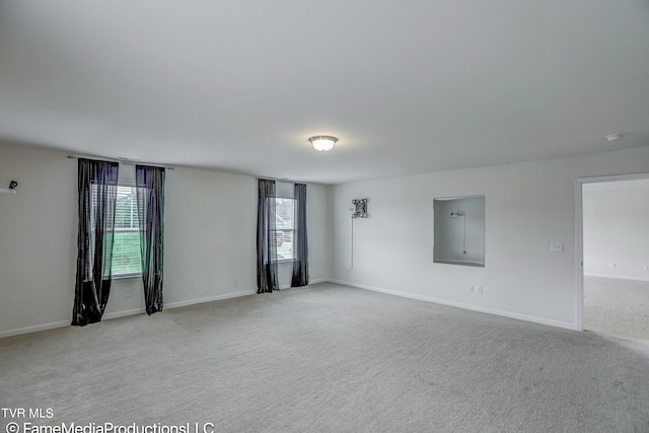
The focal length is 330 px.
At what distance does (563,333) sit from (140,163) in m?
6.28

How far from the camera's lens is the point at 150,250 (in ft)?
16.6

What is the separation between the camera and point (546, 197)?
4602 millimetres

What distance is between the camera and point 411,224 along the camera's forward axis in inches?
243

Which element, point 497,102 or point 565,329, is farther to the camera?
point 565,329

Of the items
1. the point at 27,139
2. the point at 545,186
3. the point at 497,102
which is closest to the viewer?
the point at 497,102

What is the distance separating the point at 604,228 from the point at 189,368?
9898 millimetres

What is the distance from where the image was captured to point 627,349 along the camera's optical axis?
143 inches

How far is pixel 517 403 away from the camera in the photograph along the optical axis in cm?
255

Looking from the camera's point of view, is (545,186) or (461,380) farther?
(545,186)

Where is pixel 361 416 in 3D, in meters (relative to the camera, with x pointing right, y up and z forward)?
(0.27, -1.43, 2.38)

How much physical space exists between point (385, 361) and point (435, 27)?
2913mm

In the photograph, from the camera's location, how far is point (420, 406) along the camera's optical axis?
2.51m

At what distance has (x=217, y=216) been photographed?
5.93 m

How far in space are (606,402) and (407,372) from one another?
150cm

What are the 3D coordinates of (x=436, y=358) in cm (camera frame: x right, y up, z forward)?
(114, -145, 339)

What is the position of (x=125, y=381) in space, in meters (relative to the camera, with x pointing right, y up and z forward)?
(-1.72, -1.43, 2.87)

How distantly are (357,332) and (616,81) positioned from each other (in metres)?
3.44

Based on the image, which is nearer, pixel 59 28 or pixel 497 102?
pixel 59 28

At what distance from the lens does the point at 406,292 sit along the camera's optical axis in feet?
20.4

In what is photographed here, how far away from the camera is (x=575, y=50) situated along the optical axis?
1808 mm

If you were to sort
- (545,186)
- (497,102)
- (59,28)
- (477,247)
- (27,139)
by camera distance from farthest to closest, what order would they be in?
(477,247)
(545,186)
(27,139)
(497,102)
(59,28)

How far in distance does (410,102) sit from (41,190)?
15.3ft
